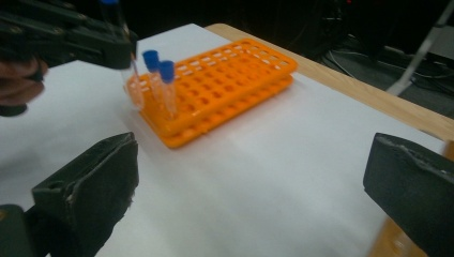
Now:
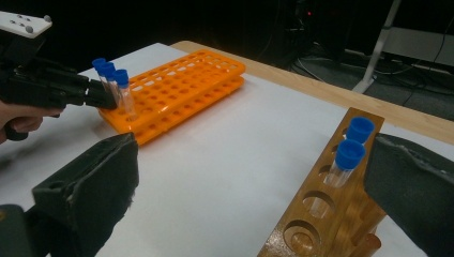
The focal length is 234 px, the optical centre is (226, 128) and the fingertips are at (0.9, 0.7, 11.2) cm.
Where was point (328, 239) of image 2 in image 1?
out of view
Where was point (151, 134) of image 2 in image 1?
[189, 135]
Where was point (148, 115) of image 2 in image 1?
[189, 113]
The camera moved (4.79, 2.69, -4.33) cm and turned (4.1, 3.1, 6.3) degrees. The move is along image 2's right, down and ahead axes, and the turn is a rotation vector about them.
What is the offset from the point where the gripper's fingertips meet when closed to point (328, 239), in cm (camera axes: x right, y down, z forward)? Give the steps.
Same point in image 1: out of view, so can't triangulate
Depth by eye ≈ 14.8 cm
Right of the camera = (x - centre x) · depth / focal length = (328 - 226) · 14.8 / 234 = 6.5 cm
Down from the camera = (y - centre y) · depth / focal length = (239 - 128) · 14.8 / 234 = 7.0 cm
Offset = (right, down, depth) - fingertips = (6.5, 7.0, 14.8) - (0.9, 0.7, 11.2) = (5.6, 6.3, 3.6) cm
Between the fingers? no
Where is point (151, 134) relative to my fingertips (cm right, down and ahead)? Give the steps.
Same point in image 1: (189, 135)
Lens distortion: small
Corrected for the turn = (189, 135) rotated by (-4.1, -3.1, -6.3) degrees = (178, 157)
Disparity in x = 178 - 151 = 27 px
Pixels from centre = 178 - 226 = -48 px
Depth = (focal length · move right - pixels from centre · move ahead) / disparity = (234 · 4.79 - (-48) · (-4.33)) / 27 = (1120.86 - 207.84) / 27 = 913.02 / 27 = 33.8 cm
Right of the camera = (x - centre x) · depth / focal length = (151 - 226) · 33.8 / 234 = -10.8 cm
Down from the camera = (y - centre y) · depth / focal length = (134 - 128) · 33.8 / 234 = 0.9 cm
Offset = (right, down, depth) - fingertips = (-10.8, 0.9, 33.8) - (0.9, 0.7, 11.2) = (-11.7, 0.2, 22.6) cm
Between the fingers? no
